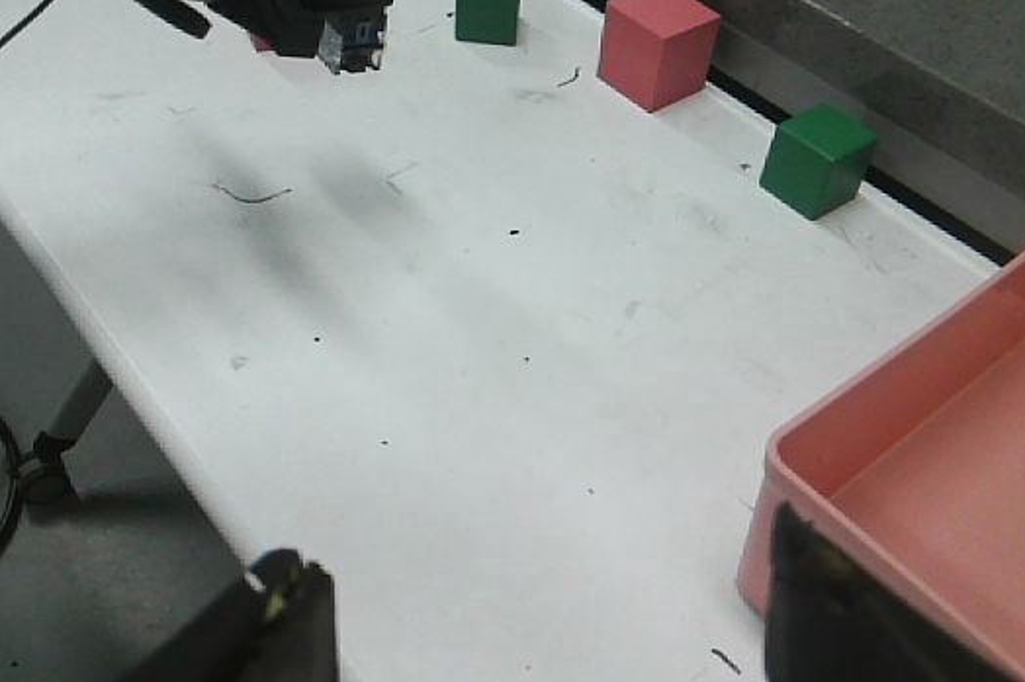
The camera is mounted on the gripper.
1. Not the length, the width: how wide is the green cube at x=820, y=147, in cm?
6.4 cm.
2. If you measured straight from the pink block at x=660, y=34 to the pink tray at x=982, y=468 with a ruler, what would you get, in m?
0.356 m.
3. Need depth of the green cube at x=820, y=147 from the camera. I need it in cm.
61.1 cm.
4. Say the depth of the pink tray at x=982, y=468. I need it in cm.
50.3 cm.
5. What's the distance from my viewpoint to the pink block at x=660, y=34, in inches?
26.4 in.
